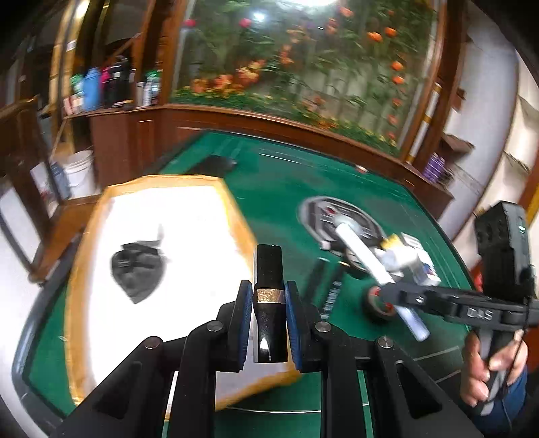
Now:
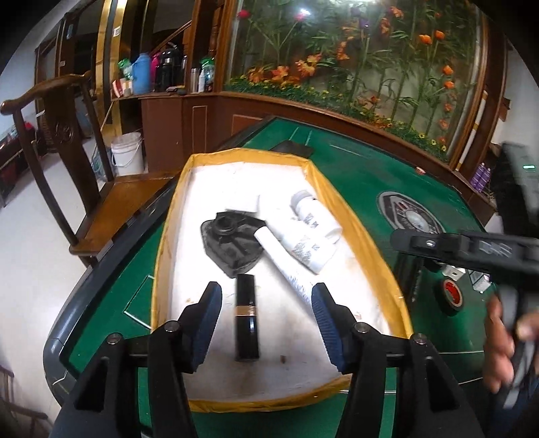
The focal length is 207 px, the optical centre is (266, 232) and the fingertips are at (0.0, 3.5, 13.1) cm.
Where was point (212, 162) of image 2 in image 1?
[126, 191]
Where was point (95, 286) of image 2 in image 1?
[39, 315]
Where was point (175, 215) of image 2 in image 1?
[87, 250]
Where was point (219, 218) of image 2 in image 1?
[121, 250]
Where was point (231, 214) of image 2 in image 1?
[134, 245]
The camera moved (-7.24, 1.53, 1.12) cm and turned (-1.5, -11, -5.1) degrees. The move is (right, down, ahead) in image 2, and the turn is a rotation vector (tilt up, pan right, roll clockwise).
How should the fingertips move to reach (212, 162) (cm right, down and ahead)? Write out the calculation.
In image 1: (126, 191)
Lens distortion: too large to triangulate
Depth: about 27.5 cm
Right of the camera: about -7.6 cm
Down from the camera: about -10.0 cm
Offset = (right, down, depth) - fingertips = (-7.6, -10.0, 27.5) - (0.0, 3.5, 13.1) = (-7.6, -13.5, 14.4) cm
Would closing now pinch that exact spot? no
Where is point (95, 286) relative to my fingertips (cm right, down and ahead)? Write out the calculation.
In image 1: (39, 315)
Lens distortion: too large to triangulate
Depth: about 14.0 cm
Right of the camera: about -16.0 cm
Down from the camera: about 5.0 cm
Offset = (right, down, depth) - fingertips = (-16.0, 5.0, 14.0) - (0.0, 3.5, 13.1) = (-16.0, 1.5, 0.9) cm
Would closing now pinch that exact spot? no
